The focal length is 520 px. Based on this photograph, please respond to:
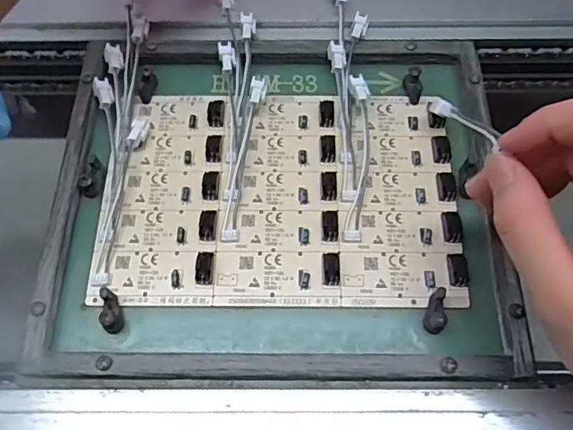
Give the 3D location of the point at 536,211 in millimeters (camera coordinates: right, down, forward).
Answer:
(92, -1, 191)

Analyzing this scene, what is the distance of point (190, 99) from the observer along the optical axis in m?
0.316

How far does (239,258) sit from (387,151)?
0.105m

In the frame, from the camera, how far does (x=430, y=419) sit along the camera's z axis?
23.4cm

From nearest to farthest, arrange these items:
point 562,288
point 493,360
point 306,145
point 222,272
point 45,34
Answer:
point 562,288 < point 493,360 < point 222,272 < point 306,145 < point 45,34

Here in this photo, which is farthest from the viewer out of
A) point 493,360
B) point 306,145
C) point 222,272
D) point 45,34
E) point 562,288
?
point 45,34

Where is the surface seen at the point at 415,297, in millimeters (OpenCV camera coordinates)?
(66, 42, 264)

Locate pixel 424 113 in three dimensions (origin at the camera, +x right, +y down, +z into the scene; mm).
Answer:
(82, -61, 308)

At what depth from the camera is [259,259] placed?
273 mm

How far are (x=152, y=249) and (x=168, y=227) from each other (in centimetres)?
1.5

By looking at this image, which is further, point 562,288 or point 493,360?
point 493,360

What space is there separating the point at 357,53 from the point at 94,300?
0.209m

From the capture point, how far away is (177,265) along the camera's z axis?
0.271 m

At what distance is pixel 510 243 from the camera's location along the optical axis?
0.635 ft

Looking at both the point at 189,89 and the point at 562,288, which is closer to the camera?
the point at 562,288

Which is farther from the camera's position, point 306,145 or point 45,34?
point 45,34

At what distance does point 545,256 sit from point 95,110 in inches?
9.82

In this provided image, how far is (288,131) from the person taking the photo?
305 millimetres

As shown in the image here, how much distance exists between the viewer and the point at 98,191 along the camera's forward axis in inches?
11.37

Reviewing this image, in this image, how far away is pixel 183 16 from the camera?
335 millimetres

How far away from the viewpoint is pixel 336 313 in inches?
10.27

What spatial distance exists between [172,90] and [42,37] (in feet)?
0.305

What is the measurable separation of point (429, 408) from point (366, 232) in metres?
0.092
